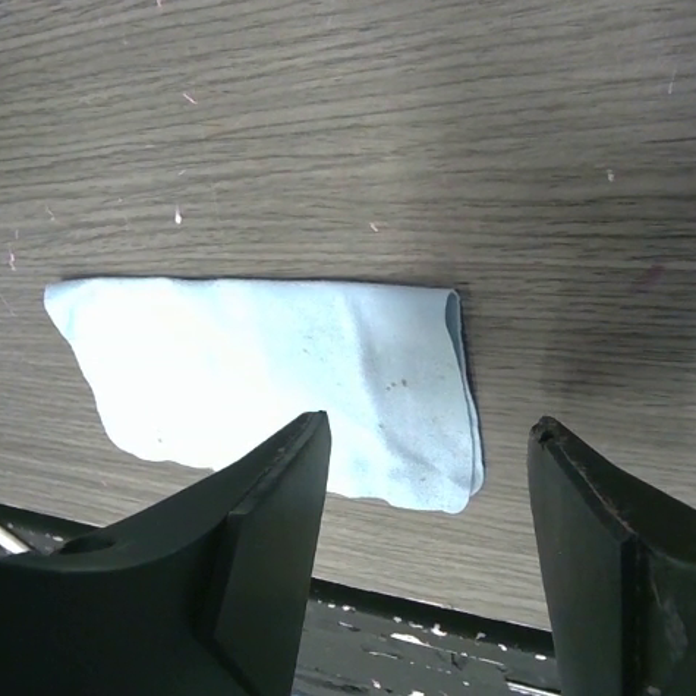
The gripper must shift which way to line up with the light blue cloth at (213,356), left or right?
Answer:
left
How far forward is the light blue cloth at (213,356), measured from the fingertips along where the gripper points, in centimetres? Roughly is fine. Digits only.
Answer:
4
